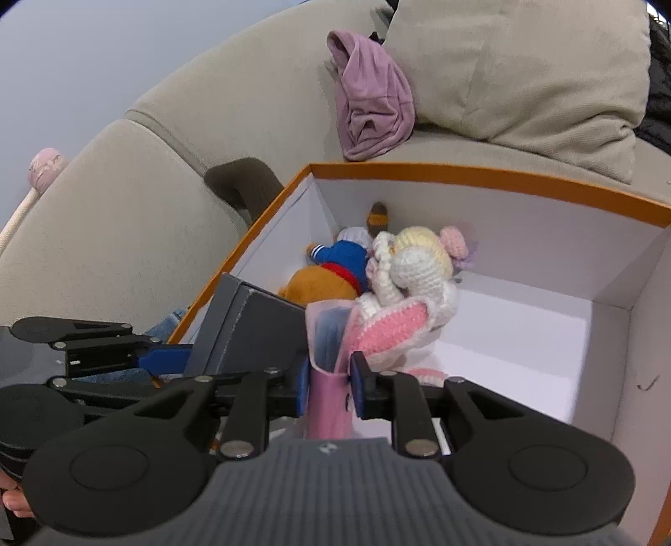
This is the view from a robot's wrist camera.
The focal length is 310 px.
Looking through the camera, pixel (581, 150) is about 0.252 m away.
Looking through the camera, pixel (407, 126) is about 0.402 m away.
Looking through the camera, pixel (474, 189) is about 0.188 m away.
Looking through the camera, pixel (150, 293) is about 0.320 m away.
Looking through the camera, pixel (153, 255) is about 0.323 m away.
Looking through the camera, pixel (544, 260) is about 0.197 m away.
